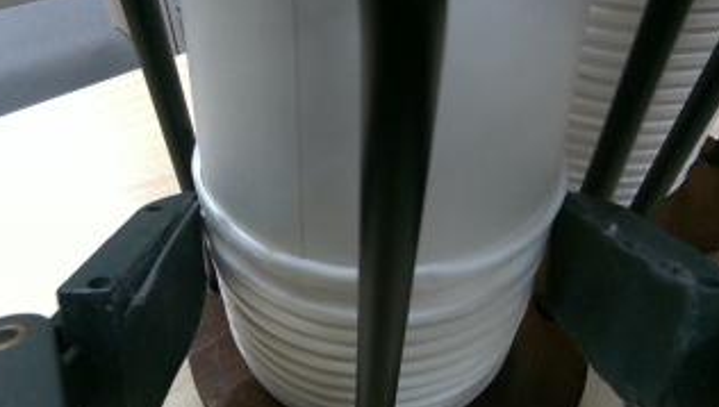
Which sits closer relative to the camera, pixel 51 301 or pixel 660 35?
pixel 660 35

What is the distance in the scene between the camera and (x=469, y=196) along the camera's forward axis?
64 millimetres

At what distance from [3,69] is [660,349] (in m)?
1.74

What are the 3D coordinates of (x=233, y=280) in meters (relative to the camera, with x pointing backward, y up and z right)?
(-0.081, -0.013, -0.021)

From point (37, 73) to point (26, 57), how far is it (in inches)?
5.48

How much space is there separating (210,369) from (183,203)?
5.5cm

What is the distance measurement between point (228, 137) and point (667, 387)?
0.217ft

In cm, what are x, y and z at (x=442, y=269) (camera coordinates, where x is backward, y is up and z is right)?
(-6.9, -0.9, 1.1)

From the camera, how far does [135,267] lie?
66mm

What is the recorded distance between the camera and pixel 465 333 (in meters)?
0.08

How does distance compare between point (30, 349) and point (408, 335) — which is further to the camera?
point (408, 335)

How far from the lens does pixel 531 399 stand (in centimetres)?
11.8

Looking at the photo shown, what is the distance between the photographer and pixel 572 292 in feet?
0.28

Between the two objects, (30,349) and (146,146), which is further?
(146,146)

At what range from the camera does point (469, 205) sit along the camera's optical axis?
0.07 meters

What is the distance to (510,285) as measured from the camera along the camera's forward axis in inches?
3.07

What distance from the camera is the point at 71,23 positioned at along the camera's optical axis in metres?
1.61

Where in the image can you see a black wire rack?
(397, 142)

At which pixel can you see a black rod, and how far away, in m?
(399, 176), 0.040 m
